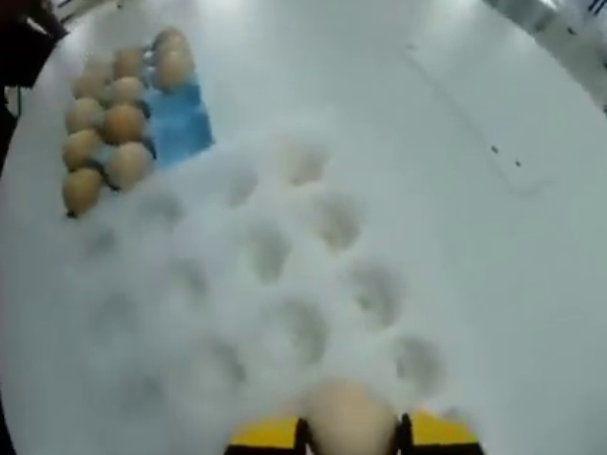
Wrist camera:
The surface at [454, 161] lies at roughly 10 in from the camera.
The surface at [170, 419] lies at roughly 5 in from the camera.
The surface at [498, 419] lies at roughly 6 in from the camera.
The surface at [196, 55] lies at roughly 13 in from the camera.
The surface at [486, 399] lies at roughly 6 in from the camera.
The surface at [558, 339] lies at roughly 7 in from the camera.
